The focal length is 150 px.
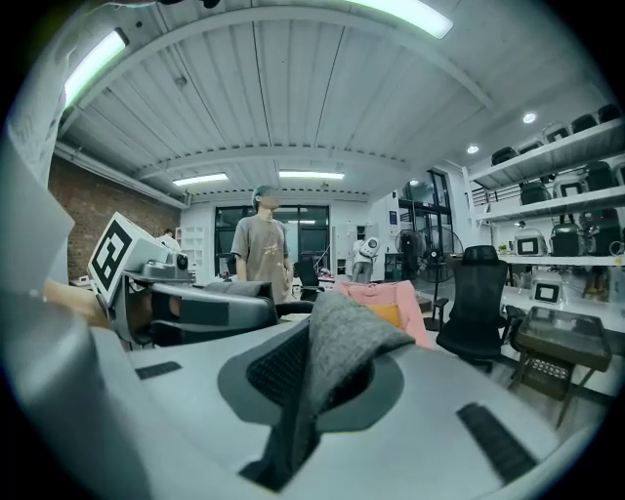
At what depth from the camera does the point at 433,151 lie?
186.9cm

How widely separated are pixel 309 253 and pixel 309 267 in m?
2.085

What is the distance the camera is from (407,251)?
442.1cm

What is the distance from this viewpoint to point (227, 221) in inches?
165.81

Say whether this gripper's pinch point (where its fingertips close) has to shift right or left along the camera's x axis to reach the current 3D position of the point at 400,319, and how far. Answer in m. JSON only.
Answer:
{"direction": "right", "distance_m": 0.604}

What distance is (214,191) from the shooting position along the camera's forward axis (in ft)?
12.301

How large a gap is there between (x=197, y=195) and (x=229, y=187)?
1267mm

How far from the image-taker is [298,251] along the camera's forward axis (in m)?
4.520

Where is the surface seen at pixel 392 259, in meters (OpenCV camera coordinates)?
(2.418, 0.318, 4.415)

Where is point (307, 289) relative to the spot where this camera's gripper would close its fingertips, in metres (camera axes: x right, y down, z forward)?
(-0.122, 0.518, 1.943)

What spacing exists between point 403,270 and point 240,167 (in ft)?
17.530

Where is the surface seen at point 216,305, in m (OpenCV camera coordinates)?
(-0.075, 0.042, 0.096)

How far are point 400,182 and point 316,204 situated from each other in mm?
2457

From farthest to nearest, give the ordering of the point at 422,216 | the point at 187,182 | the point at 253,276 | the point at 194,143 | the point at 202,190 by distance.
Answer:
the point at 422,216, the point at 202,190, the point at 187,182, the point at 194,143, the point at 253,276

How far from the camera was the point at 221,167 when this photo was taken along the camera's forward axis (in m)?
2.589

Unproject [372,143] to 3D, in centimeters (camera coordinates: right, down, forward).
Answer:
(95.5, -180.7, 210.8)

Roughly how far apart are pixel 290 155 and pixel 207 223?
3356 mm

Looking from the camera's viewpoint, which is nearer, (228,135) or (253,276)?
(253,276)

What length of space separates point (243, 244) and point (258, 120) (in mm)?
1837

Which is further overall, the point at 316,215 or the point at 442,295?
the point at 316,215

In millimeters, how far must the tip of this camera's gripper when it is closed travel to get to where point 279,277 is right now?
1123

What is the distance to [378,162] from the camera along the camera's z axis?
2451 mm

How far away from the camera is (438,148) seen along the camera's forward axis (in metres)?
1.735

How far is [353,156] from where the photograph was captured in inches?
93.77

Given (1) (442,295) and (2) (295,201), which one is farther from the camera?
(2) (295,201)

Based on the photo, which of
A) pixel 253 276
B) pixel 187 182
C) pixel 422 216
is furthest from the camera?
pixel 422 216

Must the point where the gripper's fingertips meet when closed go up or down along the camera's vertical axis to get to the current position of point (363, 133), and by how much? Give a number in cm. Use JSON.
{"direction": "up", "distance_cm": 186.5}
